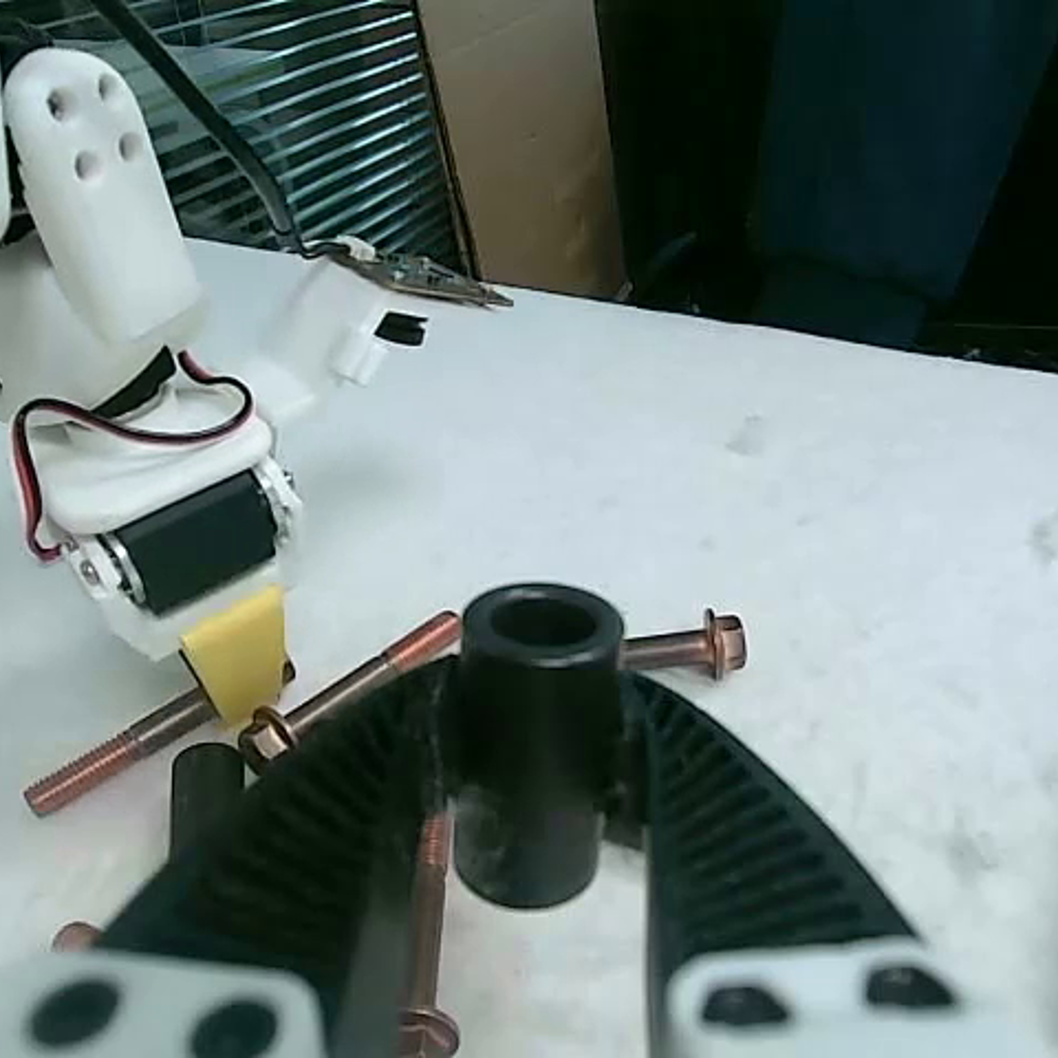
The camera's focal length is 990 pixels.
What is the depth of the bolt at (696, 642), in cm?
24.8
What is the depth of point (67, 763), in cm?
25.4
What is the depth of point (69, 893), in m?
0.23
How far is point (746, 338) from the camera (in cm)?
38.2
